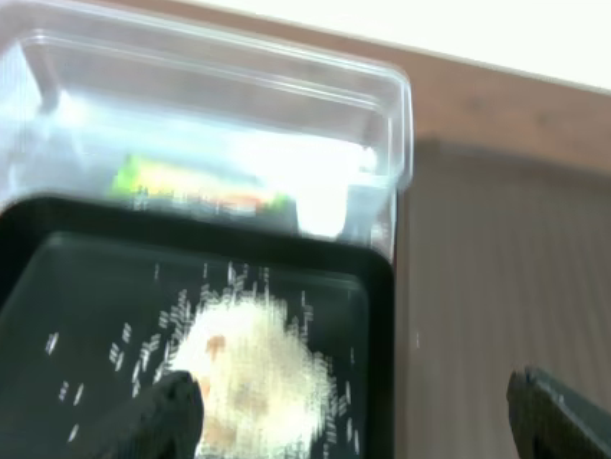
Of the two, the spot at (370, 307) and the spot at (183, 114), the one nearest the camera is the spot at (370, 307).
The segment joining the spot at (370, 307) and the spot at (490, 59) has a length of 0.42 meters.
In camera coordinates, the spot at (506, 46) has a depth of 0.58 meters.
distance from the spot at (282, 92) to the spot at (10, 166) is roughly 0.21 meters
